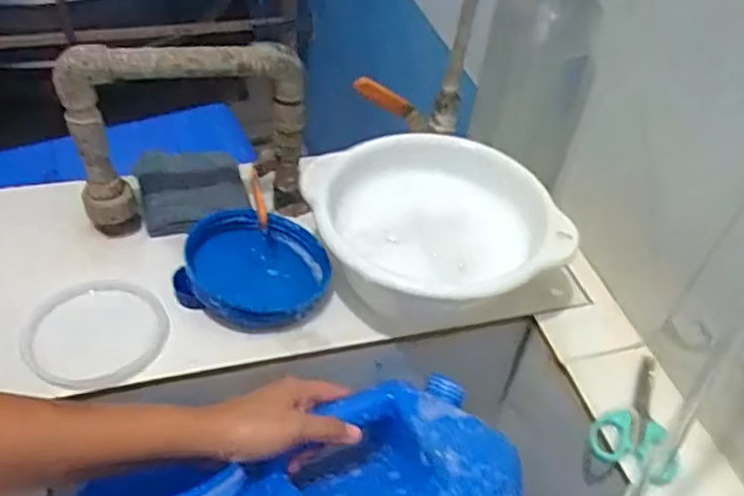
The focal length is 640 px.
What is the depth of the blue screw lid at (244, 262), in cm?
56.3
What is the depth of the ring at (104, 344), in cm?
52.5
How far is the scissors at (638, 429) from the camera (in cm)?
50.9
